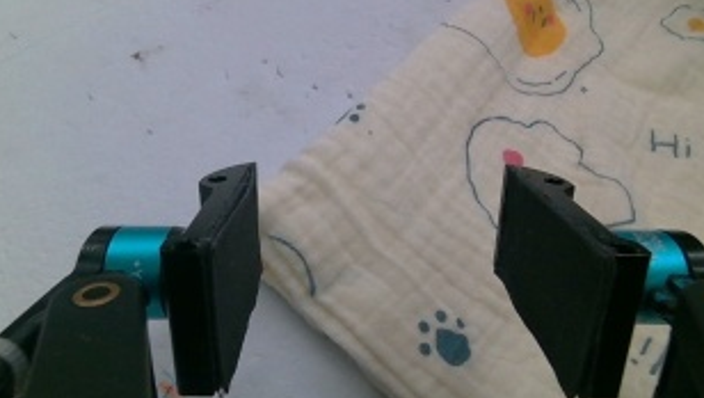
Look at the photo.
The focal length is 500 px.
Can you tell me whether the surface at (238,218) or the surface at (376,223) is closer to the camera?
the surface at (238,218)
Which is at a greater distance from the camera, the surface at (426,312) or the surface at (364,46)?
the surface at (364,46)
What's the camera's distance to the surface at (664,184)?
about 17.6 cm
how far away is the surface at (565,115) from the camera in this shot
about 19.1 cm
